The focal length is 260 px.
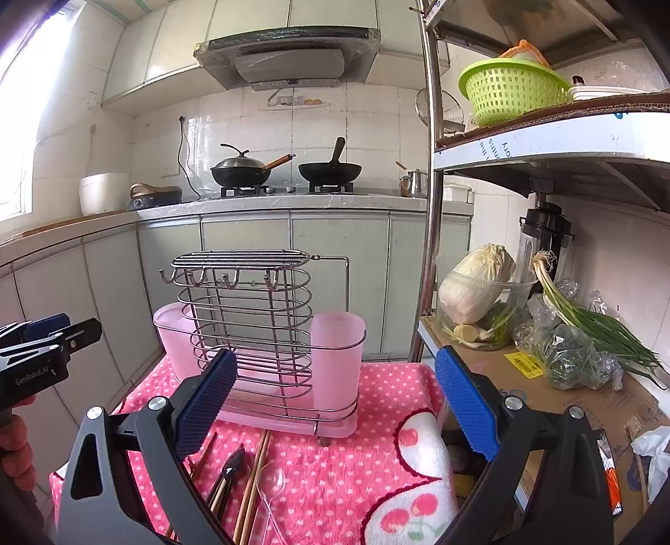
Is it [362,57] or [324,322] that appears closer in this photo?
[324,322]

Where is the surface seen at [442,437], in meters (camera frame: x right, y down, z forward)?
(0.154, 0.232, 0.298)

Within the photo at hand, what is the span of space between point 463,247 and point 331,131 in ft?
3.347

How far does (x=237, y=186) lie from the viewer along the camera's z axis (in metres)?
1.181

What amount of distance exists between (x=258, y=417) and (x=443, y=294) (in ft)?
1.296

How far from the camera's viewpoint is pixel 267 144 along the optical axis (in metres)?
1.397

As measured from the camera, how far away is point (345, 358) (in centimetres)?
25.7

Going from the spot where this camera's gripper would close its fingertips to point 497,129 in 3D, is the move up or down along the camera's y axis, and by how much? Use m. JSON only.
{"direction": "up", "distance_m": 0.246}

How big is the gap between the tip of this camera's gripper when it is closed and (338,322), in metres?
0.151

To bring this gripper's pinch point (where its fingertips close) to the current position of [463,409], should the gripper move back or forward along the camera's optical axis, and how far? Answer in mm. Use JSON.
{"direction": "back", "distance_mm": 47}

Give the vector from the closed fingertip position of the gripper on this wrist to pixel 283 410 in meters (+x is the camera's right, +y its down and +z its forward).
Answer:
(-0.071, 0.139, 0.174)

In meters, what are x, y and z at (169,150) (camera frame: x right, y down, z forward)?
(-1.150, -0.871, 1.342)

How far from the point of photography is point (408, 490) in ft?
0.686

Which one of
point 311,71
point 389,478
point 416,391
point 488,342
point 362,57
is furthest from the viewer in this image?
point 311,71

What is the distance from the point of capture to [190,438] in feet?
0.213

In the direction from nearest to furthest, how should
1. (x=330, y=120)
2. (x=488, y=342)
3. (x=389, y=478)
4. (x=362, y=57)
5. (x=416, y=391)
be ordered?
(x=389, y=478) < (x=416, y=391) < (x=488, y=342) < (x=362, y=57) < (x=330, y=120)

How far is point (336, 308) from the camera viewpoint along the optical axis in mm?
1118

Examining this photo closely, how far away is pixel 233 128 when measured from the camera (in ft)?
4.420

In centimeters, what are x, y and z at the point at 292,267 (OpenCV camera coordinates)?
(-4.0, -0.9, 23.2)

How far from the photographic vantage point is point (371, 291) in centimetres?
110.0

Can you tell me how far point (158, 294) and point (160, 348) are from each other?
344 millimetres

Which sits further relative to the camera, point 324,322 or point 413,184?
point 413,184

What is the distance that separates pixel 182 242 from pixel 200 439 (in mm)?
1138

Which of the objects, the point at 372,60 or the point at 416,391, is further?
the point at 372,60

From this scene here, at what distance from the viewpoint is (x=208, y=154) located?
4.541 ft

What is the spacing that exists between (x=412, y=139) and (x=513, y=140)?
4.541 ft

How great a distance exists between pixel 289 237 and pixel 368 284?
0.380 meters
